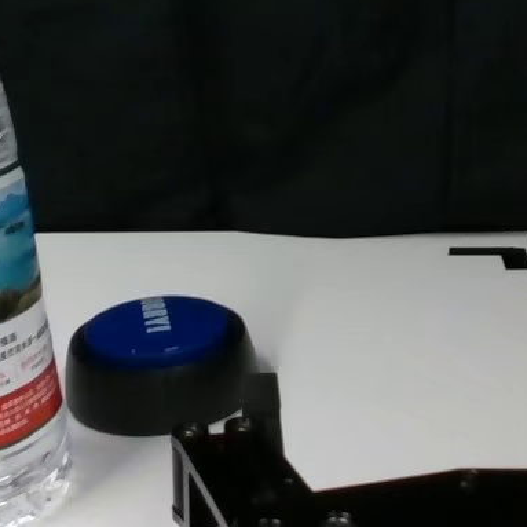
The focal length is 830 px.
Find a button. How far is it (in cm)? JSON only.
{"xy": [154, 362], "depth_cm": 34.2}
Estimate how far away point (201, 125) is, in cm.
60.3
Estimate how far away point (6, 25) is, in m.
0.574
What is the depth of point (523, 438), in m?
0.324
